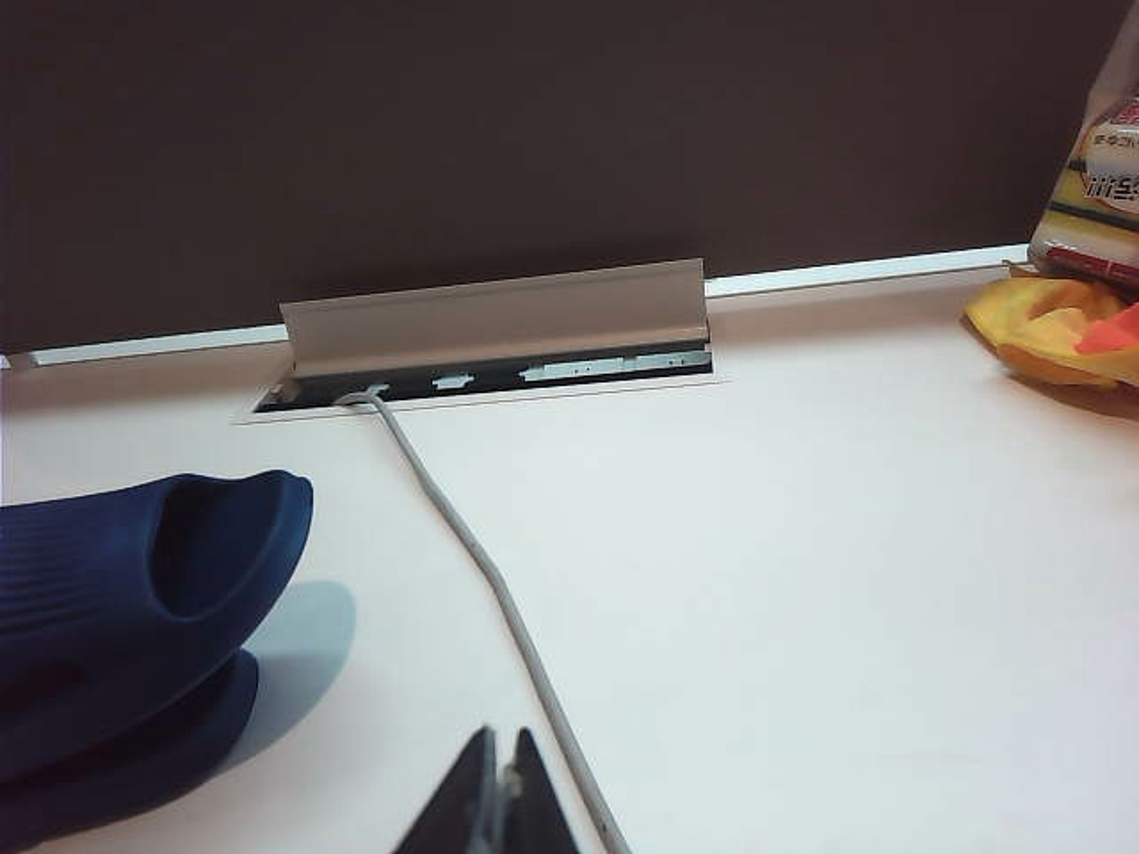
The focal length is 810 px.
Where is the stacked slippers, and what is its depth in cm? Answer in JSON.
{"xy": [125, 570], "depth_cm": 32.4}
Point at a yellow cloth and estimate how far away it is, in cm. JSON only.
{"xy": [1059, 328], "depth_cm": 51.6}
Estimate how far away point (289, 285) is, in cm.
73.6
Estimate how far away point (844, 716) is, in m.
0.34
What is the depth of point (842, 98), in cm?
60.7
